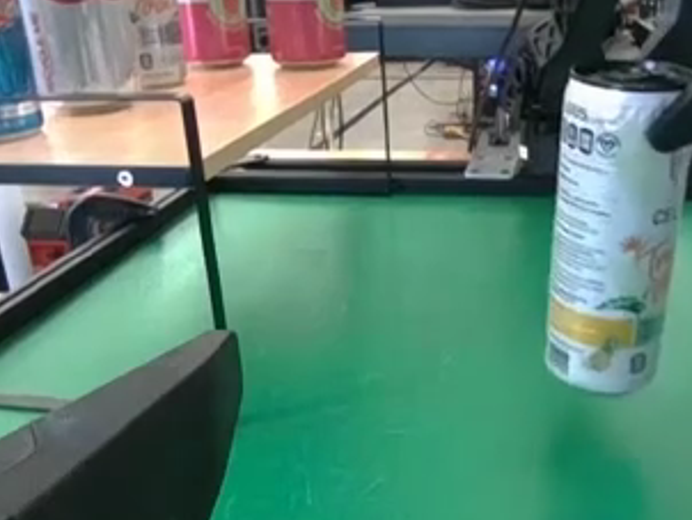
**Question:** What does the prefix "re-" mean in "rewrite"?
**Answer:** It means "again", so to rewrite is to write again.

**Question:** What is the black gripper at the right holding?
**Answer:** A tall white drink can

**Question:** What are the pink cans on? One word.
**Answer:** Shelf

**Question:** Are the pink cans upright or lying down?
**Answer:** Upright

**Question:** The tall pale can at (608, 227) width?
**Answer:** roughly 53 millimeters

